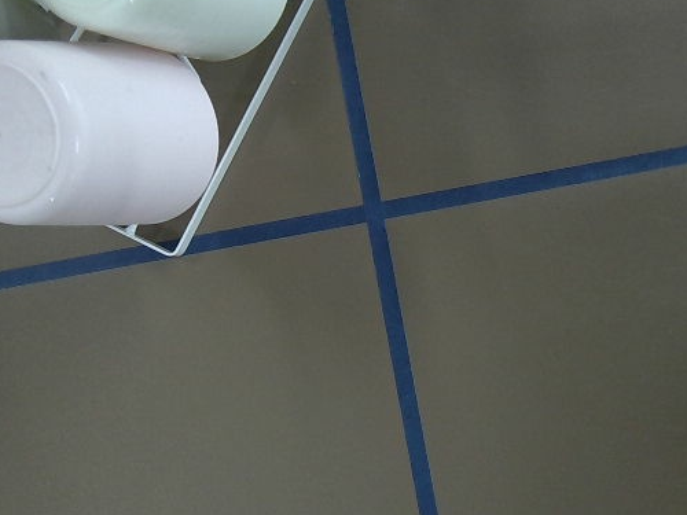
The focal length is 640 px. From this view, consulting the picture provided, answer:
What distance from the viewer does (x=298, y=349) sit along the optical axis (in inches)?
14.01

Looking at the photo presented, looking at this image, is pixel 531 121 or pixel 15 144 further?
pixel 531 121

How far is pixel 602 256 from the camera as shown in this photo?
35.3 cm

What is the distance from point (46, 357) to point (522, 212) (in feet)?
0.916

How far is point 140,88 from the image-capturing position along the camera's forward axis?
0.742 ft

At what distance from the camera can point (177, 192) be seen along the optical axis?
0.253 meters

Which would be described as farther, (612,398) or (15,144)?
(612,398)

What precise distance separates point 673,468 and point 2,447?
37.6cm

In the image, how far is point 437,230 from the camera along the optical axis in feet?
1.165

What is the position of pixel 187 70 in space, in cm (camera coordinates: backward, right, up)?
(-26.2, -6.4, 7.6)

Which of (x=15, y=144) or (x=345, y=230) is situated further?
(x=345, y=230)

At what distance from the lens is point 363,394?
35.5cm

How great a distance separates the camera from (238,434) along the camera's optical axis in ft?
1.169

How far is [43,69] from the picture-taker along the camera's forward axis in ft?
0.639

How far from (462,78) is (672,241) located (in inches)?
5.75

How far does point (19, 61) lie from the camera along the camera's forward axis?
195mm

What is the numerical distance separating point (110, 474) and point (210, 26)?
0.253 metres

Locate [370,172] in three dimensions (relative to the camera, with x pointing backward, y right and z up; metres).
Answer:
(-0.356, 0.015, 0.047)

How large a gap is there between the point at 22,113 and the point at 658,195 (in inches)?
12.34

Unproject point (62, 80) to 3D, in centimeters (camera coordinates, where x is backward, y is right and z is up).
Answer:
(-19.7, -8.6, 5.4)

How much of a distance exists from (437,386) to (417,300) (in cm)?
4.9
